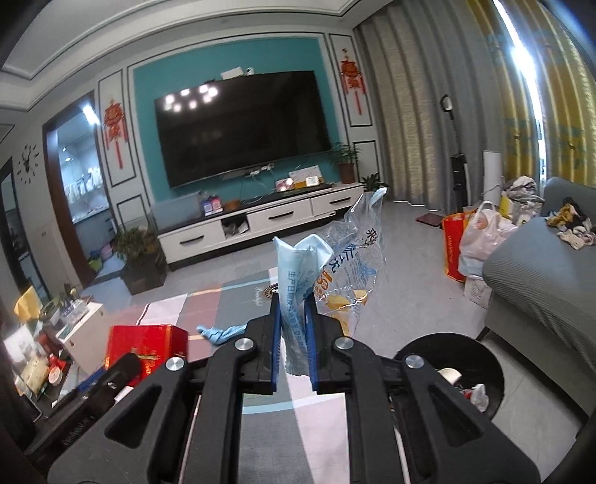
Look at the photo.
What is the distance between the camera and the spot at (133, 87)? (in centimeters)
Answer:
149.3
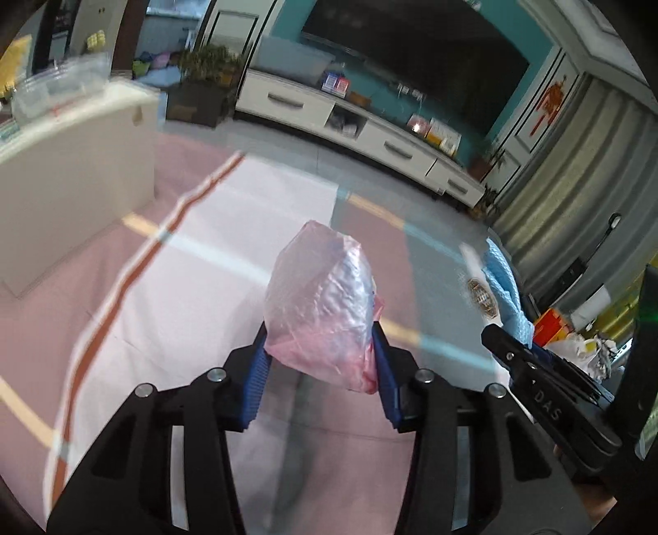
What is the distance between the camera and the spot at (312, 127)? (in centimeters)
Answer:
147.6
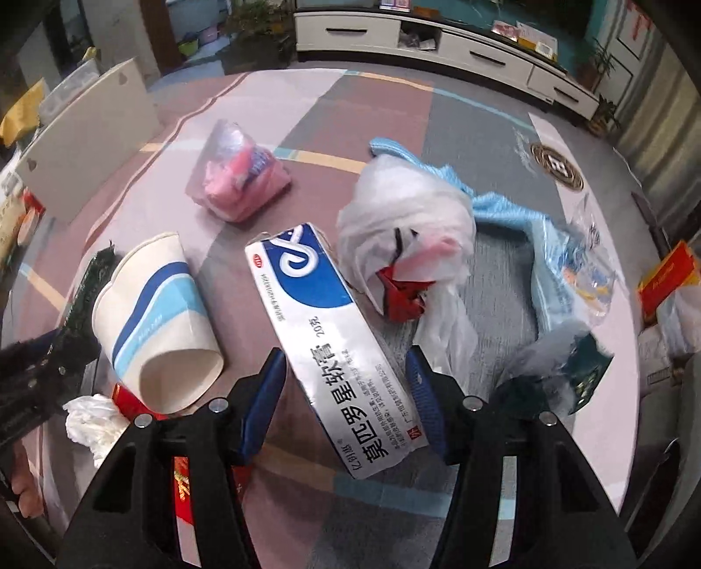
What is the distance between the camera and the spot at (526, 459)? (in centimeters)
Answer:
5.0
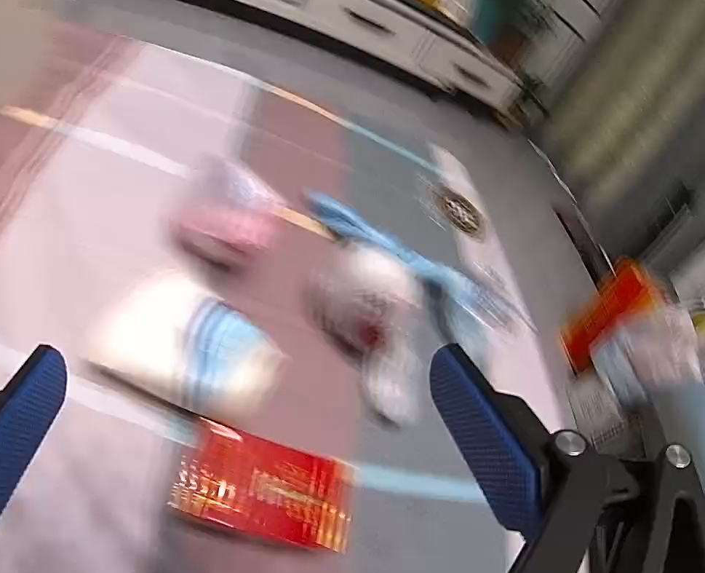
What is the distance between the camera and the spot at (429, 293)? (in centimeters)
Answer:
42.4
